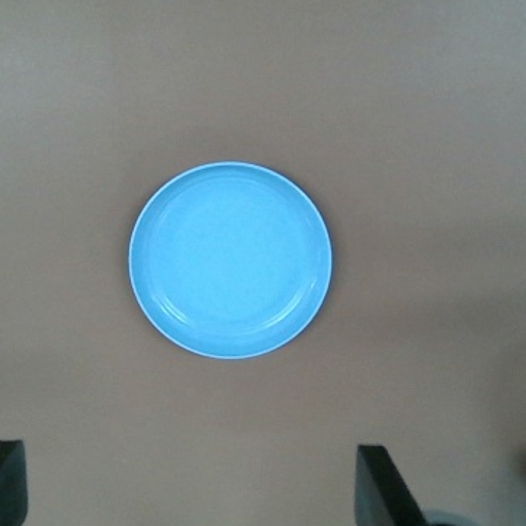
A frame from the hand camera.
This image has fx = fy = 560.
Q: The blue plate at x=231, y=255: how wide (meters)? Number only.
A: 0.198
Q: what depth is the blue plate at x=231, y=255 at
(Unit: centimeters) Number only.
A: 56.8
